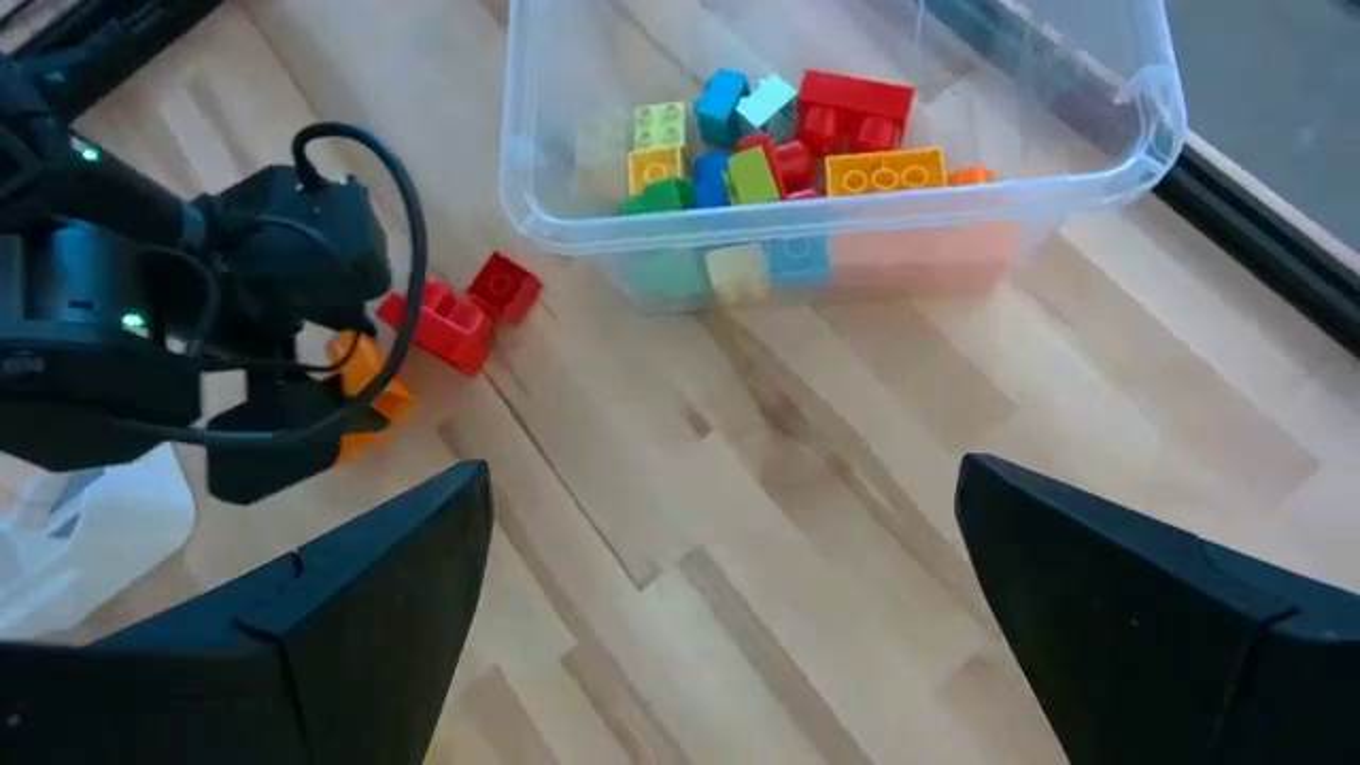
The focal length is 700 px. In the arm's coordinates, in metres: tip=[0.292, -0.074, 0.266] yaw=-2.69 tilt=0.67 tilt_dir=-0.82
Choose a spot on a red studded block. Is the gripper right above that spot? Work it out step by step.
Red studded block: at (506, 287)
Spot straight below the gripper: (815, 557)
Gap right in the picture ≈ -0.171 m
Gap up in the picture ≈ 0.156 m
Picture right, in the arm's axes = (cos(yaw), sin(yaw)) = (cos(-2.69), sin(-2.69)) = (-0.900, -0.436)
Picture up, in the arm's axes = (-sin(yaw), cos(yaw)) = (0.436, -0.900)
Move = gap right × picture right + gap up × picture up = -0.171 × (-0.900, -0.436) + 0.156 × (0.436, -0.900) = (0.222, -0.066) m
Target = tip + move = (0.292, -0.074) + (0.222, -0.066) = (0.514, -0.140) m
Length of the move = √(0.222² + (-0.066)²) = 0.232 m
Lined up (within 0.02 m)? 0.232 ≥ 0.02, so no
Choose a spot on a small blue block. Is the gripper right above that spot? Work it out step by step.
Small blue block: at (725, 88)
Spot straight below the gripper: (815, 557)
Gap right in the picture ≈ -0.034 m
Gap up in the picture ≈ 0.263 m
Picture right, in the arm's axes = (cos(yaw), sin(yaw)) = (cos(-2.69), sin(-2.69)) = (-0.900, -0.436)
Picture up, in the arm's axes = (-sin(yaw), cos(yaw)) = (0.436, -0.900)
Move = gap right × picture right + gap up × picture up = -0.034 × (-0.900, -0.436) + 0.263 × (0.436, -0.900) = (0.145, -0.222) m
Target = tip + move = (0.292, -0.074) + (0.145, -0.222) = (0.437, -0.296) m
Length of the move = √(0.145² + (-0.222)²) = 0.265 m
Lined up (within 0.02 m)? 0.265 ≥ 0.02, so no
